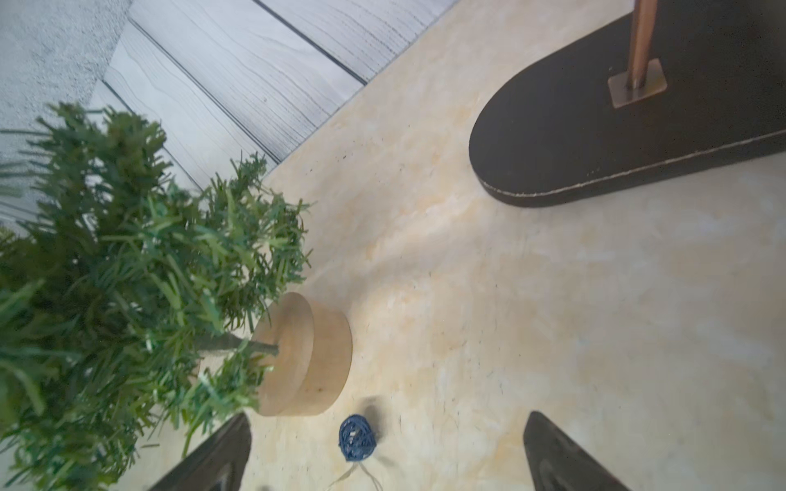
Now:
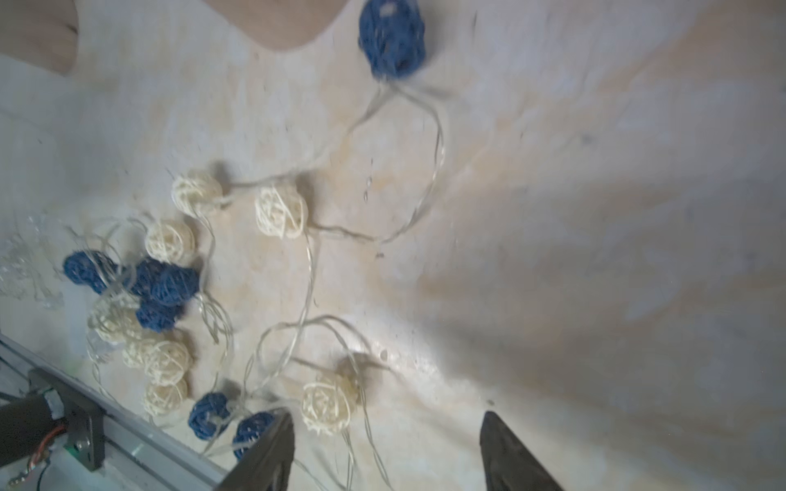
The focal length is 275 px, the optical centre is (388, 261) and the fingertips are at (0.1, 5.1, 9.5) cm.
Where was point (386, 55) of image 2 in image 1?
[353, 458]
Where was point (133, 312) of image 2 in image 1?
out of view
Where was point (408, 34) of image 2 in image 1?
[364, 446]
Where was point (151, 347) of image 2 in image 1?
out of view
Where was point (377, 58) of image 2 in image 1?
[348, 455]
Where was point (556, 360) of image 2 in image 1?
out of view
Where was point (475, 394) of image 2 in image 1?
out of view
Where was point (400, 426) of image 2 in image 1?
out of view
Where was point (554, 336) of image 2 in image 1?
out of view
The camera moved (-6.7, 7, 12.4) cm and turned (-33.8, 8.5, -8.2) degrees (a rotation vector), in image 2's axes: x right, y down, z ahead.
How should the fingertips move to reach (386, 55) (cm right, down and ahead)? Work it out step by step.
Match in image 1: (353, 458)
Lens distortion: small, but non-square pixels can throw off triangulation
Depth ≈ 11.1 cm
Right of the camera ≈ -0.1 cm
Down from the camera ≈ -7.8 cm
Offset = (right, down, depth) - fingertips = (-0.1, -7.8, 11.1) - (0.1, 5.1, 9.5) = (-0.2, -12.9, 1.6) cm
Is that point where the fingertips would close? no
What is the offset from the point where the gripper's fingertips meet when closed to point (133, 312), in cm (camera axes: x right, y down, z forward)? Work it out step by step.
Match in image 1: out of view, so can't triangulate
Depth ≈ 23.6 cm
Right of the camera ≈ -22.0 cm
Down from the camera ≈ 4.1 cm
Offset = (right, down, depth) - fingertips = (-22.0, 4.1, 23.6) - (0.1, 5.1, 9.5) = (-22.1, -1.0, 14.1) cm
Is that point where the fingertips would close? no
